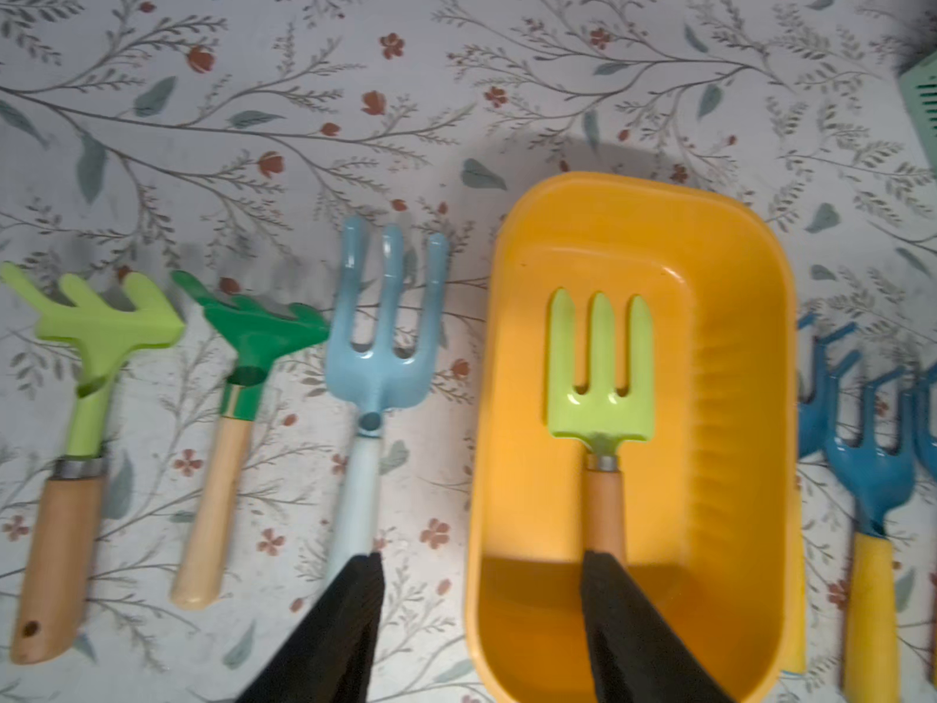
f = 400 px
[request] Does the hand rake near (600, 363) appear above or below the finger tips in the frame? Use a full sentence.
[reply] The hand rake near (600, 363) appears above the finger tips in the frame.
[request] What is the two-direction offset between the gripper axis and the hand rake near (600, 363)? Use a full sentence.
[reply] It's 7.9 centimeters right and 3.3 centimeters down in the gripper's frame.
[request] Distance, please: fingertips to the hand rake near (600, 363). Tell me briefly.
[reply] My estimate: 17.9 centimeters.
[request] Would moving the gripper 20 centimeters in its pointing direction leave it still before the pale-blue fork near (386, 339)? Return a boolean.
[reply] False
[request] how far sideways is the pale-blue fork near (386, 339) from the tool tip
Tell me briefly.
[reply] 5.4 centimeters left, roughly.
